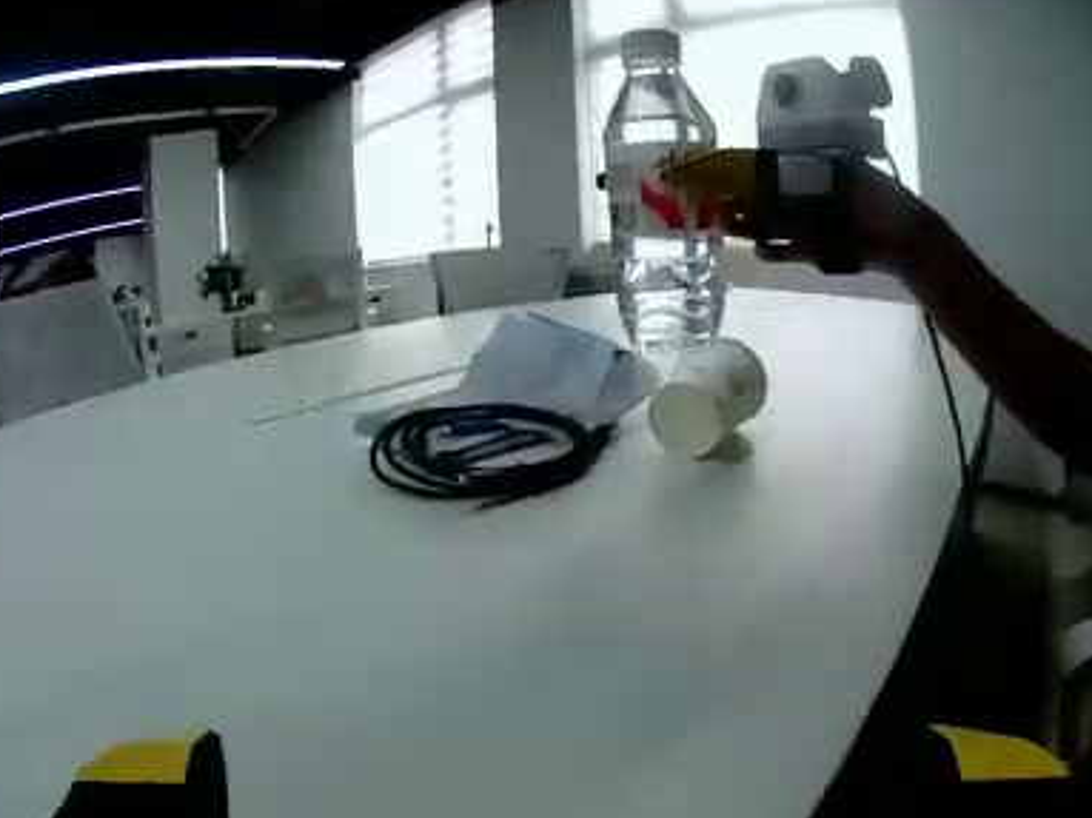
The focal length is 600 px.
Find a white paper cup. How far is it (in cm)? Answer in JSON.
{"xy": [714, 391], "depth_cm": 38.3}
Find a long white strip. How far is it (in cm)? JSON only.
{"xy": [300, 64], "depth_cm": 406.7}
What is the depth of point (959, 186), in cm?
177.7
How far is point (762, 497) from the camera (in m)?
0.332
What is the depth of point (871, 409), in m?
0.497
